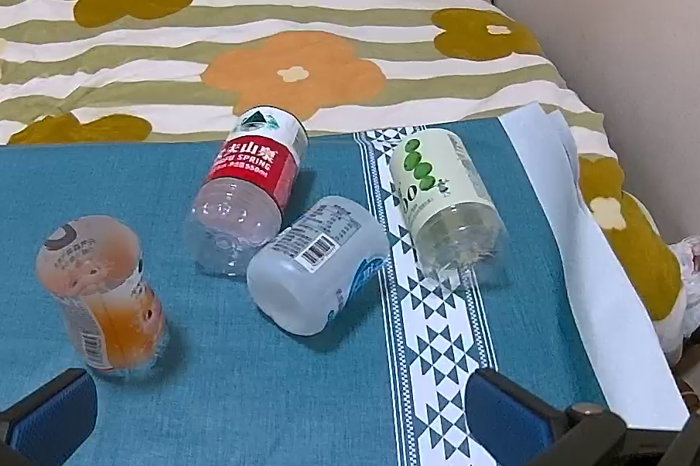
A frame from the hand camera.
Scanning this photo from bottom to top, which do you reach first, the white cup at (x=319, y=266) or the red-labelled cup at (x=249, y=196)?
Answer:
the white cup
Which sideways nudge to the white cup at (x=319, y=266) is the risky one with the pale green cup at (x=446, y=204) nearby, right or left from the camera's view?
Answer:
right
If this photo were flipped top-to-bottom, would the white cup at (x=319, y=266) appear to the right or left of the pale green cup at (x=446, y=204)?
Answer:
left
